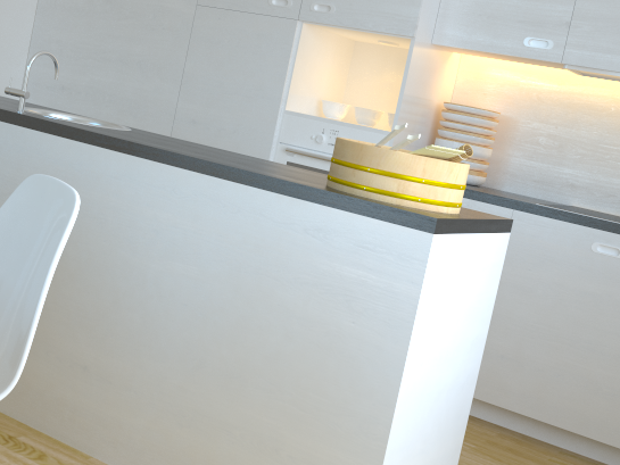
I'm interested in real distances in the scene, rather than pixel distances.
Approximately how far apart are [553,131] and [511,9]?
643 millimetres

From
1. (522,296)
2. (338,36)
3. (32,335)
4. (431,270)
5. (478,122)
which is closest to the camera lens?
(32,335)

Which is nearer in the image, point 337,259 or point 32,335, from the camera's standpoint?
point 32,335

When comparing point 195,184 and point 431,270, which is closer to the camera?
point 431,270

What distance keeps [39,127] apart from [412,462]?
151 cm

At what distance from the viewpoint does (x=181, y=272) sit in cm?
286

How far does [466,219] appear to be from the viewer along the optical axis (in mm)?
2676

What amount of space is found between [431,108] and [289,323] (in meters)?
2.36

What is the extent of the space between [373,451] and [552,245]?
186cm

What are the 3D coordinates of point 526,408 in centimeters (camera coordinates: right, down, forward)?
(87, 71, 424)

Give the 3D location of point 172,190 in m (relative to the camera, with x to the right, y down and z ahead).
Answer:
(-0.40, -0.12, 2.87)

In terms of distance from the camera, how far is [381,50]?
516cm

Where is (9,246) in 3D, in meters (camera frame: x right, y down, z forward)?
(-0.65, 0.03, 2.13)

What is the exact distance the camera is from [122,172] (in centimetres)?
296

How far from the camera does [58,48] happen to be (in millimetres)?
5448

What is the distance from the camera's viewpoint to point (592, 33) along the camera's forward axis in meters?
4.29

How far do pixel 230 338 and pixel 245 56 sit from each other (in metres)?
2.39

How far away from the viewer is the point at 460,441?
10.1ft

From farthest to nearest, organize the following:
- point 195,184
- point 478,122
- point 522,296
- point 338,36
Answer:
point 338,36 → point 478,122 → point 522,296 → point 195,184

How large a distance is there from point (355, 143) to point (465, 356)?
27.9 inches

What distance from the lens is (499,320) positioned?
429 cm

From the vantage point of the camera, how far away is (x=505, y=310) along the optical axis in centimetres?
427

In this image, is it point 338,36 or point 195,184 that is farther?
point 338,36
